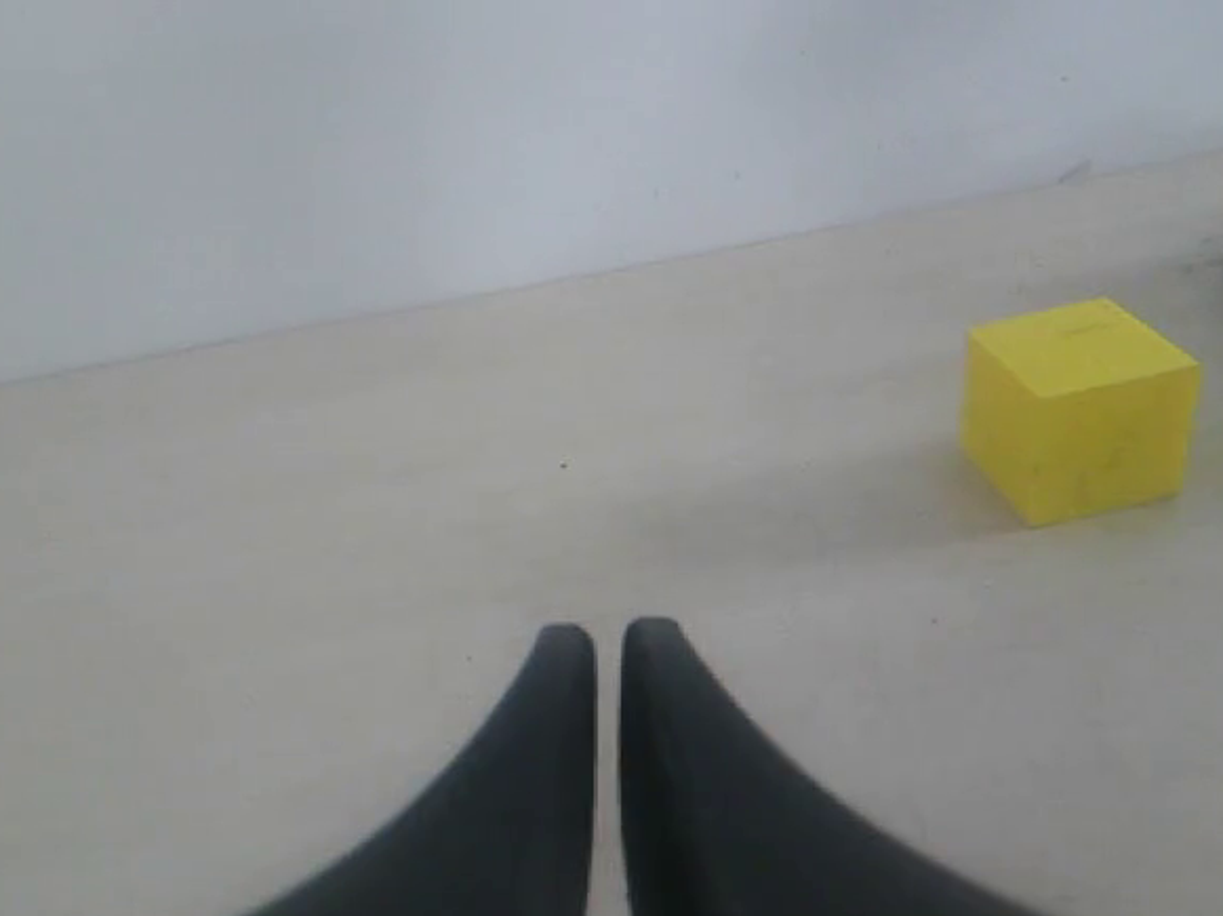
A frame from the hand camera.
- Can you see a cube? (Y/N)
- Y
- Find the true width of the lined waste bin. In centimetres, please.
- The camera can't see the lined waste bin from here.
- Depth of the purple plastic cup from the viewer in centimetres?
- I can't spot any purple plastic cup.
